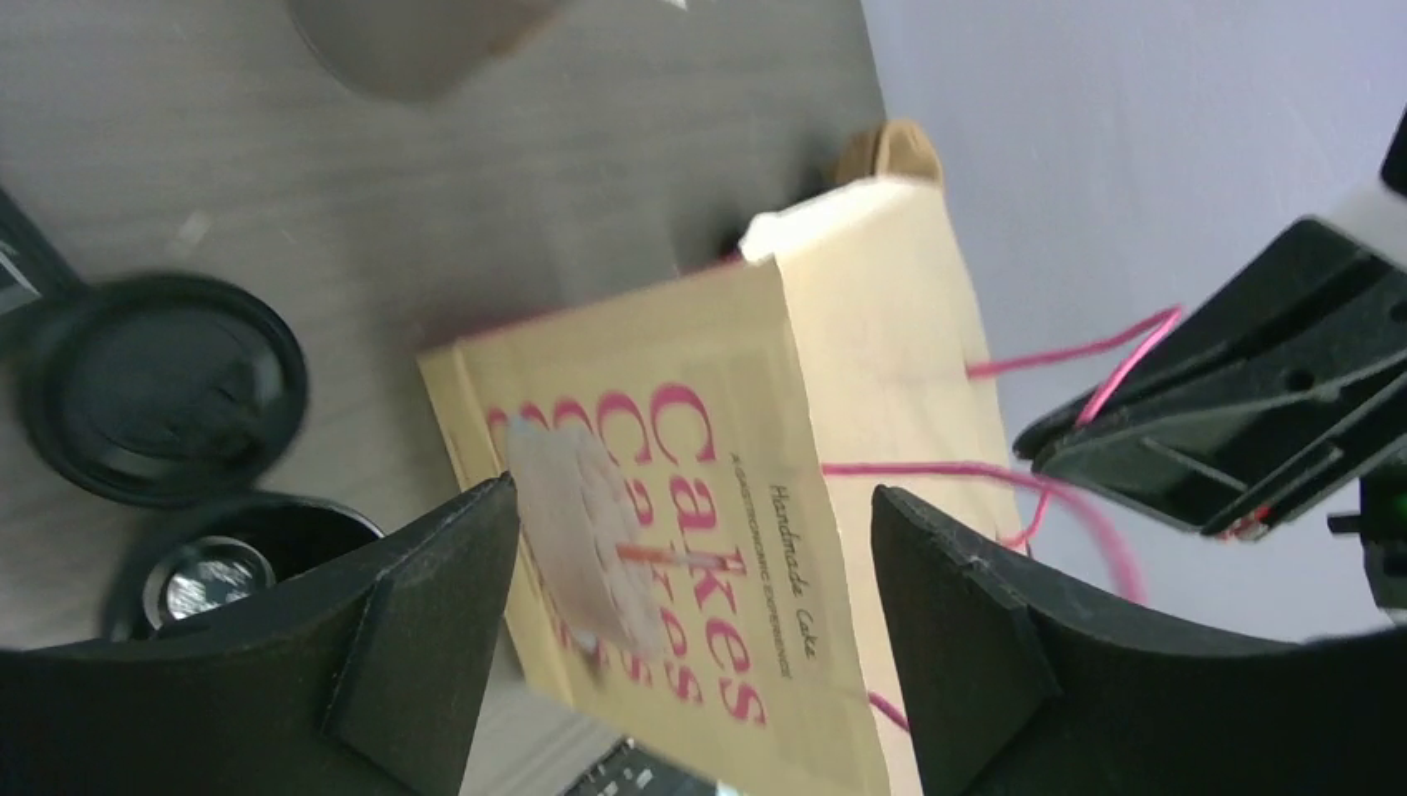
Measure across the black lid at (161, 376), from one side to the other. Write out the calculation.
Actual span ≈ 9.1 cm
Edge pixels: (153, 276), (173, 504)
Apparent span = √((173 − 153)² + (504 − 276)²) = 229 px
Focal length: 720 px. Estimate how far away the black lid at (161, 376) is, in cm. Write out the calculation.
Depth = focal length × actual span / apparent span = 720 × 9.1 / 229 = 28.6 cm
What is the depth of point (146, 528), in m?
0.31
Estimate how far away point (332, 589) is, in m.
0.09
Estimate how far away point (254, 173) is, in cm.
35.2
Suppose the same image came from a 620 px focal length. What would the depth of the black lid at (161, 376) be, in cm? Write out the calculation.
Depth = focal length × actual span / apparent span = 620 × 9.1 / 229 = 24.6 cm
